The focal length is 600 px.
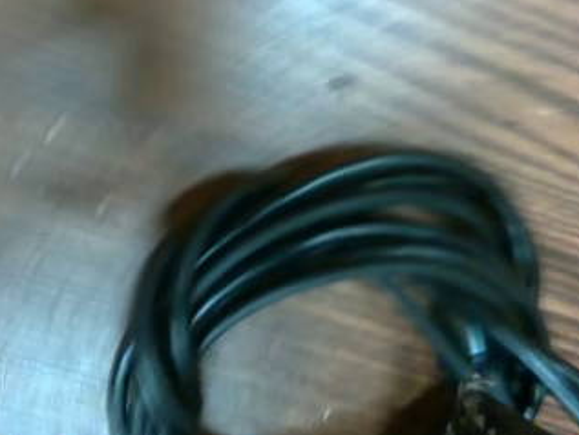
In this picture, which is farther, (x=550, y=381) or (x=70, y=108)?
(x=550, y=381)

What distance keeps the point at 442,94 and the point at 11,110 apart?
96 mm

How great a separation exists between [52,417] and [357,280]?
0.084 metres

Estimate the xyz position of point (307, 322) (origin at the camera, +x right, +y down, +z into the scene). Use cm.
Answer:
(0.4, 2.6, 14.9)

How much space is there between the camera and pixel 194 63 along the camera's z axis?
12.7 centimetres

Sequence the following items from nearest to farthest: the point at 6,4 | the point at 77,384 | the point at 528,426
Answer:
the point at 528,426, the point at 6,4, the point at 77,384

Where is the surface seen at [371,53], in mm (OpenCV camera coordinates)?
(18, -36, 133)

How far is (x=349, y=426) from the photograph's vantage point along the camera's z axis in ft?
0.525

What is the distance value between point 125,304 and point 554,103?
11.1cm

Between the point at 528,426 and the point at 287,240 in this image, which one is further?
the point at 287,240

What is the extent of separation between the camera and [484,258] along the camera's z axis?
14.5cm

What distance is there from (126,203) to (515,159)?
0.302ft

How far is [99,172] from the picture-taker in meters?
0.130

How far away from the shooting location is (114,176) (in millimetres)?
130

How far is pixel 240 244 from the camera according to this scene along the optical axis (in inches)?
5.24

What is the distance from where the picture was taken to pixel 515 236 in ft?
0.494

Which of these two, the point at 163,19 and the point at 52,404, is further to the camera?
the point at 52,404

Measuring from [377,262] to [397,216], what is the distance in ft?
0.040

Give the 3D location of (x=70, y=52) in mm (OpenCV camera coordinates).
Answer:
(-47, -35, 121)

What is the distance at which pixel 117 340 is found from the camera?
0.142 meters

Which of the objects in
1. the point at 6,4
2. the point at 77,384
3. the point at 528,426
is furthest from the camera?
the point at 77,384

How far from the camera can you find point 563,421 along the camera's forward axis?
17.1 cm

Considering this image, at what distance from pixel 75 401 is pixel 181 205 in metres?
0.057
